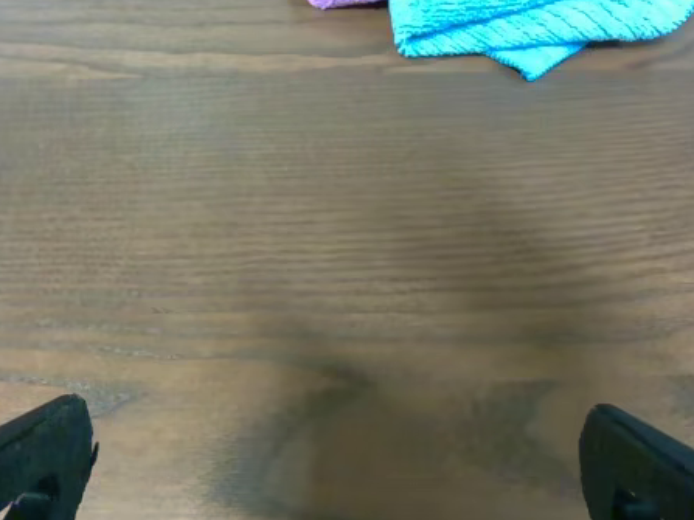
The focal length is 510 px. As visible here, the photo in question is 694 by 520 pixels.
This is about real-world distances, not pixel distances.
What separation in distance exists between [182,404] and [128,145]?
0.454 ft

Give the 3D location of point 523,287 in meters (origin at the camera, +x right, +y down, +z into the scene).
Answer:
(0.076, 0.012, 0.218)

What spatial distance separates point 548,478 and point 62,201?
238mm

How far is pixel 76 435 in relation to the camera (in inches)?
3.52

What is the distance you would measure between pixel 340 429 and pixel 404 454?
0.081 ft

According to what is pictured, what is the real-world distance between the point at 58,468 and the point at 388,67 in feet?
0.851

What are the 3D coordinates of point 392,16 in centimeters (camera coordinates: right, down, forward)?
(2.6, -14.0, 28.7)

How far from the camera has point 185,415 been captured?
0.187 meters

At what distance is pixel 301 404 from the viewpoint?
0.190 metres

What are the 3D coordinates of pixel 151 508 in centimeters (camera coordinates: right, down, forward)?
(-6.7, 8.5, 17.0)

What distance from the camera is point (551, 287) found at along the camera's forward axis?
219mm

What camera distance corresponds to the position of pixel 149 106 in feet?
0.873

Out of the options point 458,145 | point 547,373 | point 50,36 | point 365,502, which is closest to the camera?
point 365,502

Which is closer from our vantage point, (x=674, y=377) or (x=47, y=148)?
(x=674, y=377)

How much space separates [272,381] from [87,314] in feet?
0.273

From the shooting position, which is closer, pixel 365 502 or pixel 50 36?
pixel 365 502

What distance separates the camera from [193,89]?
0.896 feet

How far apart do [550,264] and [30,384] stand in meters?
0.220

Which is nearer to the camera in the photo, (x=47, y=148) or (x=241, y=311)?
(x=241, y=311)

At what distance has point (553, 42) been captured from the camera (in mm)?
287

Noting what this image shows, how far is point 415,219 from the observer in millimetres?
234

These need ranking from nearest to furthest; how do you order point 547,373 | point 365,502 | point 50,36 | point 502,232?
point 365,502
point 547,373
point 502,232
point 50,36

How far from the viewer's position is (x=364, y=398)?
192mm
